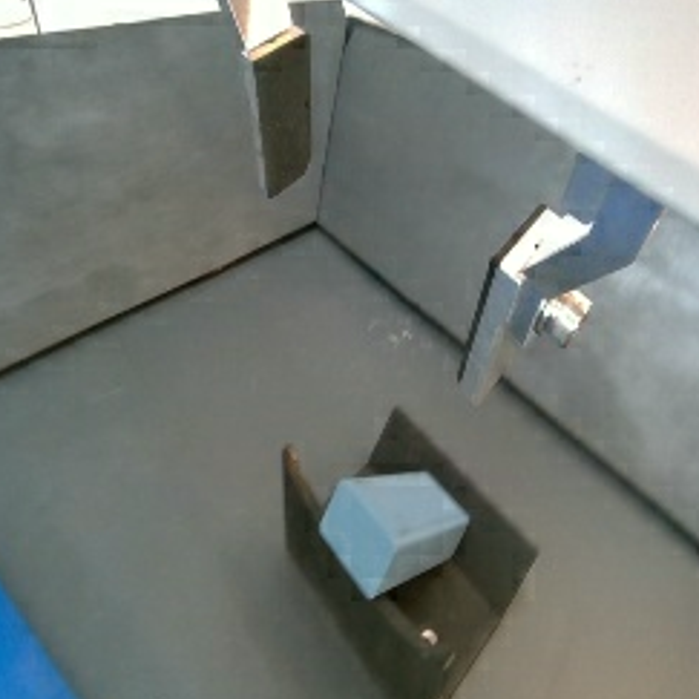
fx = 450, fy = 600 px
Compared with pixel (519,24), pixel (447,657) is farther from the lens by 12.6 cm.
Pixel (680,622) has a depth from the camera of 29.2 cm.
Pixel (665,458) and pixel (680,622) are 8.9 cm apart.
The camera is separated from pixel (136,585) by 28.0 cm.
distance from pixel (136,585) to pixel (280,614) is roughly 9.3 cm
